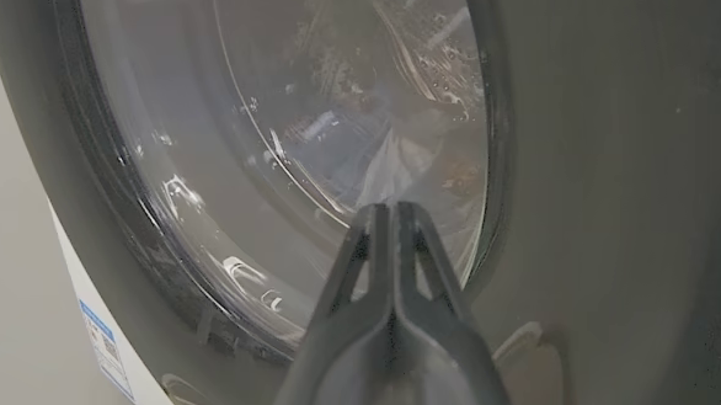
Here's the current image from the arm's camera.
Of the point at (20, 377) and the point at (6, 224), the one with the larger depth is the point at (6, 224).
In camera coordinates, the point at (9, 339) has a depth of 70.5 cm.
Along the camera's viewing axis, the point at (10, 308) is 74.1 cm out.
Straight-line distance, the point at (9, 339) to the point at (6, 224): 22.4 cm.
